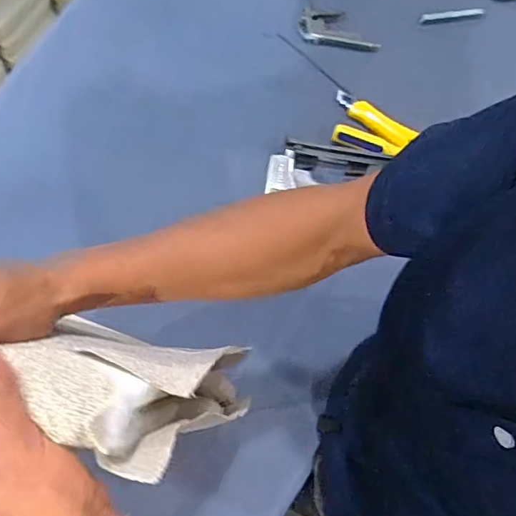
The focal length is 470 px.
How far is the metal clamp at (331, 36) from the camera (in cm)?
79.8
